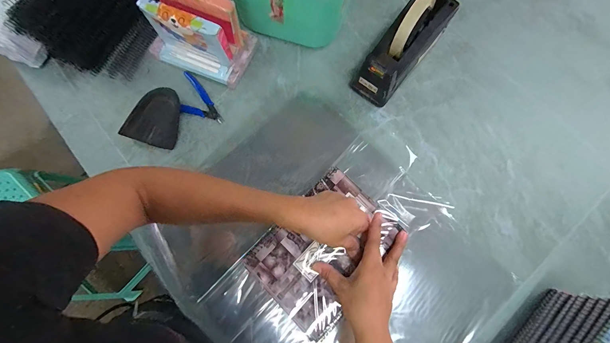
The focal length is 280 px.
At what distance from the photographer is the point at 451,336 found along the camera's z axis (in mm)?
428

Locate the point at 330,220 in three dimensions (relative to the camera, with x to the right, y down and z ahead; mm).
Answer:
(32, 60, 346)

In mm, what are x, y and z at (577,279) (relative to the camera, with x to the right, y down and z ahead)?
(441, 175, 453)

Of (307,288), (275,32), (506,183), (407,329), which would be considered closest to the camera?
(307,288)

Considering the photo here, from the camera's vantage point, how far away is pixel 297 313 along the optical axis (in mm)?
388

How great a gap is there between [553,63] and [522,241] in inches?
14.62

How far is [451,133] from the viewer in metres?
0.52

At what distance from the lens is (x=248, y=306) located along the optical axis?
44.7 cm

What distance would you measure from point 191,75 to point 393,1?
0.46 m

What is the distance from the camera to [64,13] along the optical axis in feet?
1.76

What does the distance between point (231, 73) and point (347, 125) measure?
0.24m

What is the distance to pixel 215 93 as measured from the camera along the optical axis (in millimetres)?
542

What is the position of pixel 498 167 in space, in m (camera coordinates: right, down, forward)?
(0.349, -0.007, 0.502)

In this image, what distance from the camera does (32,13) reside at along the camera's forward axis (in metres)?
0.51

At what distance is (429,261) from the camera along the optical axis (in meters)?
0.47

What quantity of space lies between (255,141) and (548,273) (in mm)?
536

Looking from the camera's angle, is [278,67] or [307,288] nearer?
[307,288]

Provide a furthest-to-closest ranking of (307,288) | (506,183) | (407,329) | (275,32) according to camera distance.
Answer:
(275,32), (506,183), (407,329), (307,288)

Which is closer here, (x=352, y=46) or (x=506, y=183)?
(x=506, y=183)

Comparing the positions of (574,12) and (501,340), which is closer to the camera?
(501,340)

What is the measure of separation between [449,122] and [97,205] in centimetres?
55.0

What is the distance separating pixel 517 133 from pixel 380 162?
0.27m

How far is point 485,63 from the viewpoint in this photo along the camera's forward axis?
1.861 feet
